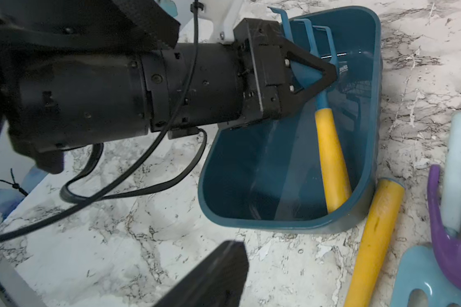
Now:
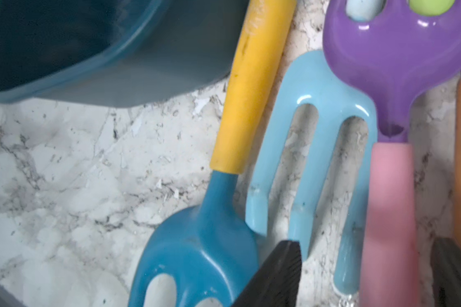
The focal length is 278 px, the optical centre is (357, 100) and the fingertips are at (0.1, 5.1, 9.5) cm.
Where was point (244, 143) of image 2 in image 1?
[367, 299]
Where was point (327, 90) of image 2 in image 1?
[435, 280]
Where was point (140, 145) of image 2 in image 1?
[265, 270]
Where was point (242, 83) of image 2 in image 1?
[372, 252]
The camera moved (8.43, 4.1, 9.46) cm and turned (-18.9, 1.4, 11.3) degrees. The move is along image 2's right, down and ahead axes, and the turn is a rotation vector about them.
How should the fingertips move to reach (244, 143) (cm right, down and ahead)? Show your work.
Same point in image 1: (367, 299)
Lens distortion: small
Corrected for the turn = (367, 299) rotated by (18.9, -1.4, -11.3) degrees = (384, 180)
Disparity in x = 384 - 244 = 140 px
Pixels from centre = 384 - 357 = 27 px
Depth = (focal length · move right - pixels from centre · move ahead) / disparity = (278 · 8.43 - 27 · 9.46) / 140 = (2343.54 - 255.42) / 140 = 2088.12 / 140 = 14.9 cm
Right of the camera = (x - centre x) · depth / focal length = (244 - 357) · 14.9 / 278 = -6.1 cm
Down from the camera = (y - centre y) · depth / focal length = (143 - 100) · 14.9 / 278 = 2.3 cm
Offset = (right, down, depth) - fingertips = (-6.1, 2.3, 14.9) - (0.1, 5.1, 9.5) = (-6.2, -2.8, 5.4) cm
Is that point where the fingertips would close? no
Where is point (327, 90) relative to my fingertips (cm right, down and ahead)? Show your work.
Same point in image 1: (435, 280)
Lens distortion: small
Corrected for the turn = (435, 280) rotated by (18.9, -1.4, -11.3) degrees = (439, 154)
Disparity in x = 439 - 327 = 112 px
Pixels from centre = 439 - 357 = 82 px
Depth = (focal length · move right - pixels from centre · move ahead) / disparity = (278 · 8.43 - 82 · 9.46) / 112 = (2343.54 - 775.72) / 112 = 1567.82 / 112 = 14.0 cm
Right of the camera = (x - centre x) · depth / focal length = (327 - 357) · 14.0 / 278 = -1.5 cm
Down from the camera = (y - centre y) · depth / focal length = (90 - 100) · 14.0 / 278 = -0.5 cm
Offset = (right, down, depth) - fingertips = (-1.5, -0.5, 14.0) - (0.1, 5.1, 9.5) = (-1.6, -5.6, 4.5) cm
Is that point where the fingertips would close? no
